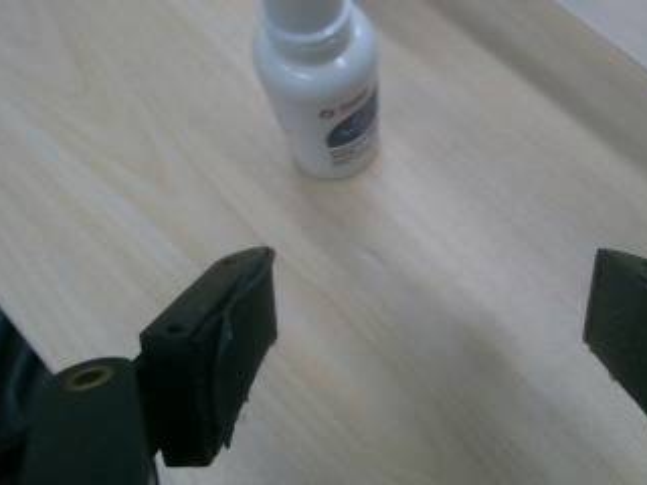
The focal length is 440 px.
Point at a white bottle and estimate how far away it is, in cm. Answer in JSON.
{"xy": [314, 43], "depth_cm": 9.3}
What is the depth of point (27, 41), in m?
0.161
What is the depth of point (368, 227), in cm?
14.5
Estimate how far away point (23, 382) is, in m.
0.214
